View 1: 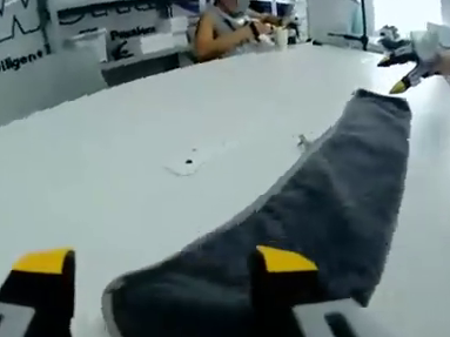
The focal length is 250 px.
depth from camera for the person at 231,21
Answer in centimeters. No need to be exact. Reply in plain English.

Its depth is about 155 cm.

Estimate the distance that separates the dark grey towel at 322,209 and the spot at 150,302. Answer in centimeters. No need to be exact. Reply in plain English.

About 20 cm.

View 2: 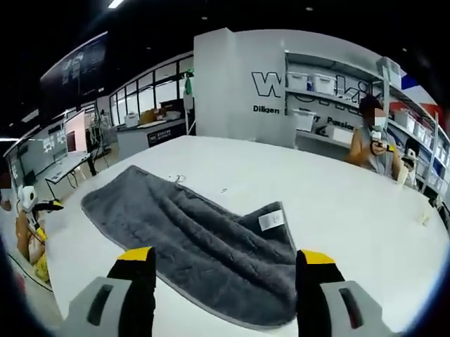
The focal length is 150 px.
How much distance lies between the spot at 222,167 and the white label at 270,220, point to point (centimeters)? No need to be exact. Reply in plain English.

Just about 36 cm.

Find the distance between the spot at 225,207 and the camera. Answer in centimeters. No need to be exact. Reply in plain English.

About 39 cm.

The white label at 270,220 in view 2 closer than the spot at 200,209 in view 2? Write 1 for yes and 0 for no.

1

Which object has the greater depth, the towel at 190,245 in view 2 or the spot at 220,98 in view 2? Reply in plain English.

The spot at 220,98 in view 2, by depth.

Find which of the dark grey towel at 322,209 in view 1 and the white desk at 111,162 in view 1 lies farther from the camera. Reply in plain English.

The white desk is farther.

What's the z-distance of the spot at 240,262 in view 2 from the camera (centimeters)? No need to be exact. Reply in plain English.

It's 22 cm away.

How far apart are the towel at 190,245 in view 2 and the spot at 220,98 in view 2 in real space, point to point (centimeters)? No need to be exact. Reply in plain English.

It comes to 265 cm.

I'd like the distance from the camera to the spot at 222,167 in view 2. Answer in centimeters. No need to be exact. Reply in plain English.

The camera is 60 cm from the spot at 222,167 in view 2.

